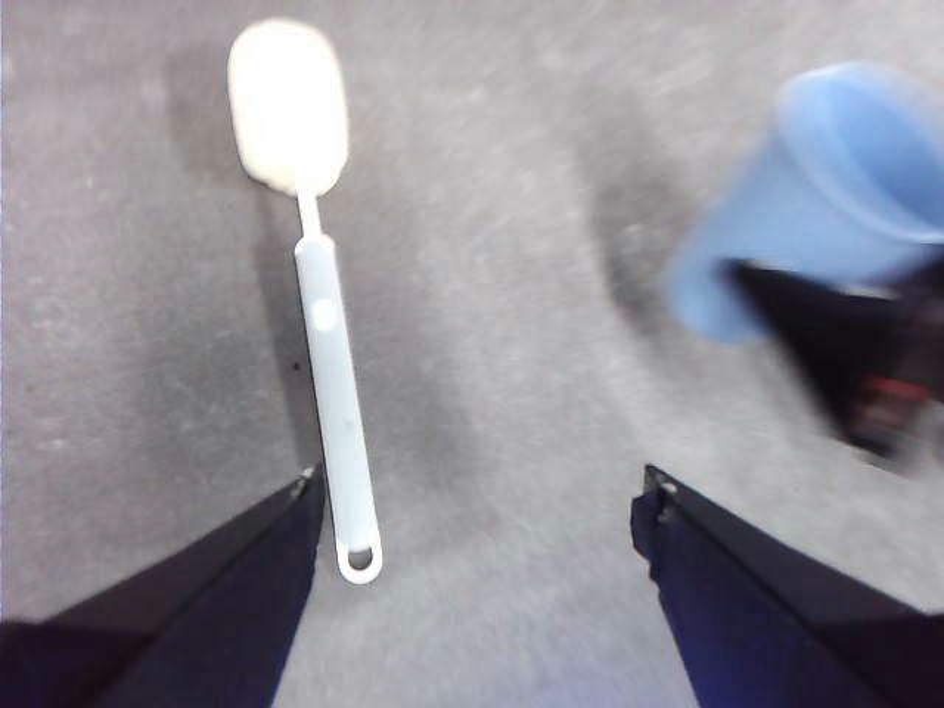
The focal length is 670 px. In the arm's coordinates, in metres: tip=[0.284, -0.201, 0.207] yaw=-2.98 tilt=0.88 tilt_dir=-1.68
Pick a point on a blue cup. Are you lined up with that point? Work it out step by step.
Blue cup: pixel (834, 202)
Where the gripper would land if it went straight down: (345, 627)
Offset right in the image ≈ 0.146 m
Offset up in the image ≈ 0.134 m
Image right, in the arm's axes = (cos(yaw), sin(yaw)) = (cos(-2.98), sin(-2.98)) = (-0.987, -0.161)
Image up, in the arm's axes = (-sin(yaw), cos(yaw)) = (0.161, -0.987)
Move = offset right × image right + offset up × image up = 0.146 × (-0.987, -0.161) + 0.134 × (0.161, -0.987) = (-0.123, -0.156) m
New position = tip + move = (0.284, -0.201) + (-0.123, -0.156) = (0.161, -0.357) m
Distance to move = √((-0.123)² + (-0.156)²) = 0.199 m
Lined up (within 0.02 m)? 0.199 ≥ 0.02, so no
